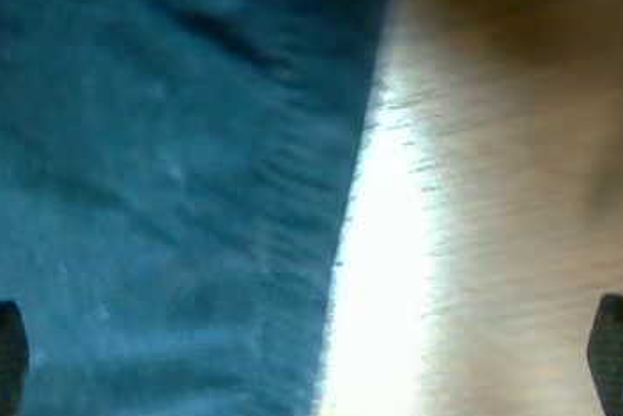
(1) How far off is the navy garment near (x=62, y=6) from the hand's fingertips?
Solution: 6.8 cm
